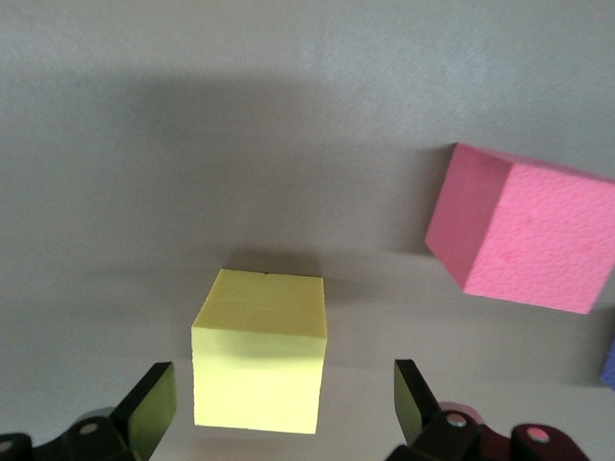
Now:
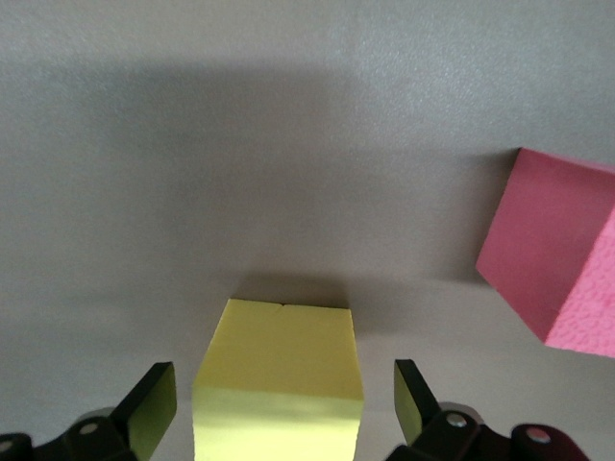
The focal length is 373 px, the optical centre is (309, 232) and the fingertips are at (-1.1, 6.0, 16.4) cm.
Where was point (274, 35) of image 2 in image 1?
[257, 52]
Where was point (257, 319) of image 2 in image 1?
[244, 283]
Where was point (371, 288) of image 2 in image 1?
[339, 259]
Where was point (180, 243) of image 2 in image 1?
[180, 222]
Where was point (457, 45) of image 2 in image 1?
[403, 61]
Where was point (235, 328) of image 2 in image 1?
[226, 290]
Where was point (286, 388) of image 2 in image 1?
[267, 329]
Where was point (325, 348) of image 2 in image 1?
[299, 304]
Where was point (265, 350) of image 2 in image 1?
[251, 305]
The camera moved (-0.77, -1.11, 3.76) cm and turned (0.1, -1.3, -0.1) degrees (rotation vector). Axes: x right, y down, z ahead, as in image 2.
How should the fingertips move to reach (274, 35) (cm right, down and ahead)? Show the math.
Match in image 1: (257, 52)
Lens distortion: small
Corrected for the turn = (257, 52) rotated by (-0.1, 1.3, 0.1) degrees = (266, 53)
Parallax in y = 53 - 35 = 18 px
Pixels from centre = 53 - 232 = -179 px
Depth = (focal length · move down - pixels from centre · move ahead) / parallax = (373 · (-1.11) - (-179) · 3.76) / 18 = (-414.03 - (-673.04)) / 18 = 259.01 / 18 = 14.4 cm
Right of the camera = (x - centre x) · depth / focal length = (274 - 309) · 14.4 / 373 = -1.4 cm
Down from the camera = (y - centre y) · depth / focal length = (35 - 232) · 14.4 / 373 = -7.6 cm
Offset = (right, down, depth) - fingertips = (-1.4, -7.6, 14.4) - (-1.1, 6.0, 16.4) = (-0.3, -13.6, -2.0) cm
Between the fingers? no
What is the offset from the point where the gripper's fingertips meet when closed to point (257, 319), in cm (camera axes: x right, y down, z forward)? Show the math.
Match in image 1: (244, 283)
Lens distortion: small
Corrected for the turn = (244, 283) rotated by (-0.1, 1.3, 0.1) degrees = (253, 283)
Parallax in y = 283 - 319 = -36 px
Pixels from centre = 283 - 232 = 51 px
Depth = (focal length · move down - pixels from centre · move ahead) / parallax = (373 · (-1.11) - 51 · 3.76) / (-36) = (-414.03 - 191.76) / (-36) = -605.79 / (-36) = 16.8 cm
Right of the camera = (x - centre x) · depth / focal length = (257 - 309) · 16.8 / 373 = -2.3 cm
Down from the camera = (y - centre y) · depth / focal length = (319 - 232) · 16.8 / 373 = 3.9 cm
Offset = (right, down, depth) - fingertips = (-2.3, 3.9, 16.8) - (-1.1, 6.0, 16.4) = (-1.2, -2.1, 0.4) cm
Between the fingers? no
